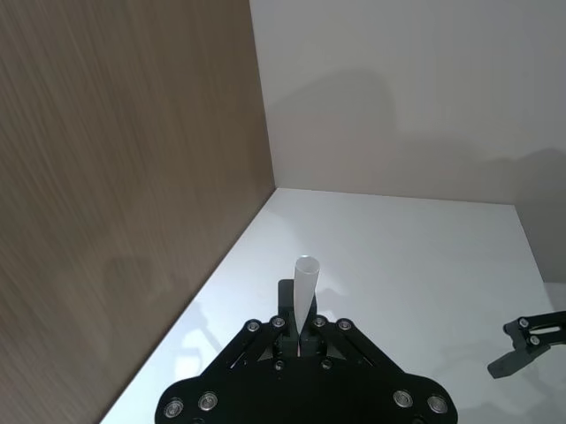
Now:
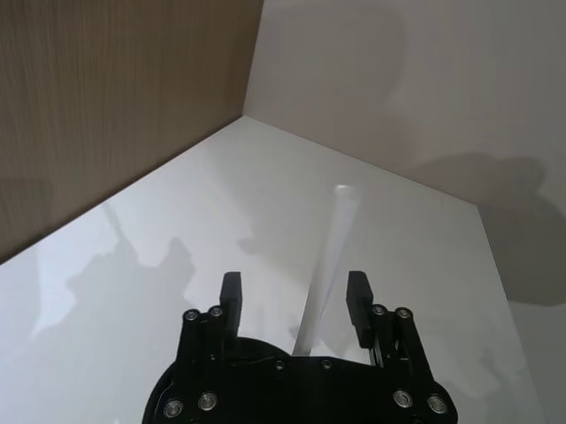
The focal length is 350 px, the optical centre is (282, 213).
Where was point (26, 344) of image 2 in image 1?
out of view
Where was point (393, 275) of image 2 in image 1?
[428, 307]
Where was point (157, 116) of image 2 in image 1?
[206, 227]
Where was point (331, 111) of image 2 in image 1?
[348, 163]
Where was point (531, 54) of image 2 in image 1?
[508, 67]
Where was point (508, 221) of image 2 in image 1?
[554, 211]
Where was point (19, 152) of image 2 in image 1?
[124, 299]
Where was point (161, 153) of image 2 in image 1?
[217, 250]
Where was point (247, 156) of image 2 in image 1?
[286, 227]
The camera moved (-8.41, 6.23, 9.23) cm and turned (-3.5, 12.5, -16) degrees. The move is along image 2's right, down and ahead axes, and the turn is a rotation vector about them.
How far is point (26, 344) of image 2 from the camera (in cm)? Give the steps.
Same point in image 1: out of view, so can't triangulate
Depth by eye ≈ 25.8 cm
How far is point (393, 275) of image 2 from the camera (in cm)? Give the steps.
Same point in image 1: (428, 307)
Lens distortion: small
Corrected for the turn = (428, 307) rotated by (3.5, -12.5, 16) degrees = (318, 304)
Disparity in x = 318 − 393 = -75 px
Pixels from centre = 318 − 282 = 36 px
Depth = (focal length × move right − pixels from centre × move ahead) ÷ disparity = (350 × (-8.41) − 36 × 9.23) ÷ (-75) = (-2943.5 − 332.28) ÷ (-75) = -3275.78 ÷ (-75) = 43.7 cm
